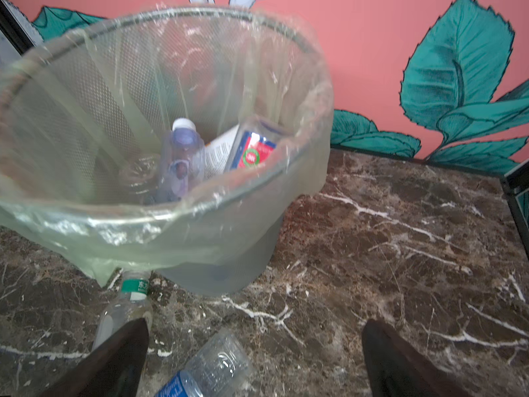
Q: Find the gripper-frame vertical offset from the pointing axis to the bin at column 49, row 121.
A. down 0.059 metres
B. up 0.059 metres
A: B. up 0.059 metres
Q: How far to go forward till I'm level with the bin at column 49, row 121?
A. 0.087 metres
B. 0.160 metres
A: B. 0.160 metres
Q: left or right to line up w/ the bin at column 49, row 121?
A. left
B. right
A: A. left
